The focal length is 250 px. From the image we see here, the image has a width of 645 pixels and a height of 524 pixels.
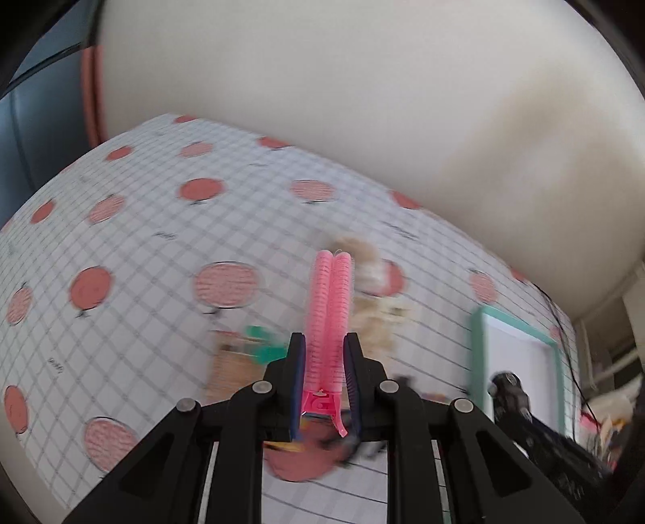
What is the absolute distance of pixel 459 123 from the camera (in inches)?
13.59

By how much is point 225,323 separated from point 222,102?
1.998 feet

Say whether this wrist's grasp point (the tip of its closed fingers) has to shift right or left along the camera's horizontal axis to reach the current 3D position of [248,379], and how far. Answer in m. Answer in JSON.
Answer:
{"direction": "left", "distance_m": 0.058}

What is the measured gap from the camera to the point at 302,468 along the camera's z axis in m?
0.163

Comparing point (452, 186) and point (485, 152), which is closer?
point (485, 152)

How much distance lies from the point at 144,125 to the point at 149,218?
43.7 cm

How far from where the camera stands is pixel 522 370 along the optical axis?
266mm

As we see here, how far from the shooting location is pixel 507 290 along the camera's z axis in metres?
0.365

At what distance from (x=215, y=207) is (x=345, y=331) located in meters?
0.277

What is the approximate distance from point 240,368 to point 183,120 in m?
0.641

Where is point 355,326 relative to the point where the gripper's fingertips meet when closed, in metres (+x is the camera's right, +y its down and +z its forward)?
(0.029, 0.006, 0.071)

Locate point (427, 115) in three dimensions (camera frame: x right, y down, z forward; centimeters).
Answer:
(20.2, -30.8, 36.5)

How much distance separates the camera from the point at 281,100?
457 millimetres

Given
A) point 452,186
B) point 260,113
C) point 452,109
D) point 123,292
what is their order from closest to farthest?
point 123,292
point 452,109
point 452,186
point 260,113

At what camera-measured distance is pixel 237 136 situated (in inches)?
18.05

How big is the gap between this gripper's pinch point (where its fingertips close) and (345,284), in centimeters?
3.6

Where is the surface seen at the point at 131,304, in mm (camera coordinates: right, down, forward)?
(-202, 29, 206)

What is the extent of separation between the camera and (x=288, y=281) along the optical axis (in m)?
0.273

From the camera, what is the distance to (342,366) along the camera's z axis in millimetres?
120

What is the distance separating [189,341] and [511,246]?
620mm

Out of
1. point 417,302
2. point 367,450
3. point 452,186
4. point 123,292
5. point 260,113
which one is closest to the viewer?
point 367,450

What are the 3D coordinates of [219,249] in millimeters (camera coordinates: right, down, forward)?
(-120, -33, 275)

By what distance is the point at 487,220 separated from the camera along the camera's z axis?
1.435ft

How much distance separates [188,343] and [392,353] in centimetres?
20.8

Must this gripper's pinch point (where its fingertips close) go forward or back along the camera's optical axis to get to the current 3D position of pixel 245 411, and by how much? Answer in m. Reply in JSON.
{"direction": "back", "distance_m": 0.065}

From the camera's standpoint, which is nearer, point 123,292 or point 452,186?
point 123,292

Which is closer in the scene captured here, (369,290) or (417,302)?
(369,290)
